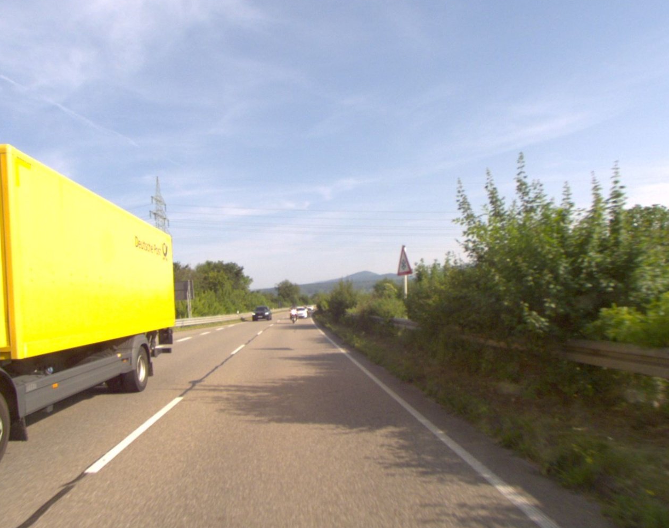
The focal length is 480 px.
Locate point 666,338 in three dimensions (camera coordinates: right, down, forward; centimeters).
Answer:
(292, 69, 459)

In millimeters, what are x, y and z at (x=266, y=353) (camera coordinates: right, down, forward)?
(-2452, 3172, 16524)

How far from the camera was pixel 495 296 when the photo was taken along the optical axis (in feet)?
22.4

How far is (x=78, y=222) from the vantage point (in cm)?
645

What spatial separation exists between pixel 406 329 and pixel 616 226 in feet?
30.2

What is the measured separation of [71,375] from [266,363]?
274 inches

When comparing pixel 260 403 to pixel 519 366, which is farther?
pixel 260 403

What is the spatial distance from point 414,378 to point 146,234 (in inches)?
238

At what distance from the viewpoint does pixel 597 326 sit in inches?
229

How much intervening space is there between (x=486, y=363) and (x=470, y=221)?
106 inches

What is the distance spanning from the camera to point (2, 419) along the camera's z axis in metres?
4.51

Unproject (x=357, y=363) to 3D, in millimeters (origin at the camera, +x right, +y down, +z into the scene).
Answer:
(550, 2768, 13202)

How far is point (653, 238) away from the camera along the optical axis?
6.67 metres

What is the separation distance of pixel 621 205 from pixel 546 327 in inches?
60.9

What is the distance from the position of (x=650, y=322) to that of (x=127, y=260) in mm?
7698

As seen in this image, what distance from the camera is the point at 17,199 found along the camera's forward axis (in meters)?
5.11

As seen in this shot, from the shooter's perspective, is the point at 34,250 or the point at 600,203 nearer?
the point at 34,250

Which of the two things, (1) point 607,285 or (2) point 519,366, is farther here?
(2) point 519,366

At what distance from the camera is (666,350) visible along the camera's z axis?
185 inches

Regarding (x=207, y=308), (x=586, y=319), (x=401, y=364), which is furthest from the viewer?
(x=207, y=308)

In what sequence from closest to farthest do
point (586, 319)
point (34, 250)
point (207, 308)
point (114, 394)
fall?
point (34, 250) → point (586, 319) → point (114, 394) → point (207, 308)

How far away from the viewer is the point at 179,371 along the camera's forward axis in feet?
41.0

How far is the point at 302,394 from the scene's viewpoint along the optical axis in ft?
28.7
